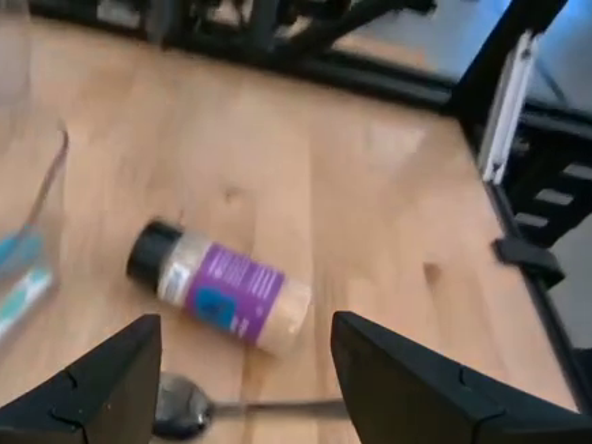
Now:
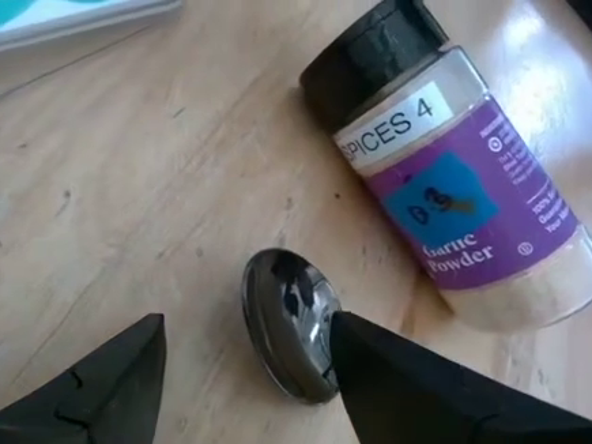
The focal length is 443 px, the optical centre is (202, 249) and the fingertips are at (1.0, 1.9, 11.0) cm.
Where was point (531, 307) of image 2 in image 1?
[289, 330]
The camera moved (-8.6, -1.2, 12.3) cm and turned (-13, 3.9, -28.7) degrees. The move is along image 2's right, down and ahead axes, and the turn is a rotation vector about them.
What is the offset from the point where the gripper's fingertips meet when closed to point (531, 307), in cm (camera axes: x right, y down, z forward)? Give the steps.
Same point in image 1: (289, 330)
Lens distortion: small
Without the rotation = (289, 330) rotated by (13, -3.9, 28.7) degrees = (234, 256)
Disparity in x = 234 − 531 = -297 px
Pixels from centre = 234 − 202 = 32 px
Depth = (focal length × move right − pixels from centre × move ahead) ÷ disparity = (443 × (-8.6) − 32 × 12.3) ÷ (-297) = (-3809.8 − 393.6) ÷ (-297) = -4203.4 ÷ (-297) = 14.2 cm
Right of the camera = (x − centre x) × depth ÷ focal length = (531 − 202) × 14.2 ÷ 443 = 10.5 cm
Down from the camera = (y − centre y) × depth ÷ focal length = (307 − 249) × 14.2 ÷ 443 = 1.9 cm
Offset = (right, down, depth) − fingertips = (10.5, 1.9, 14.2) − (1.0, 1.9, 11.0) = (9.5, 0.0, 3.2) cm
Would the fingertips close on that exact spot? no
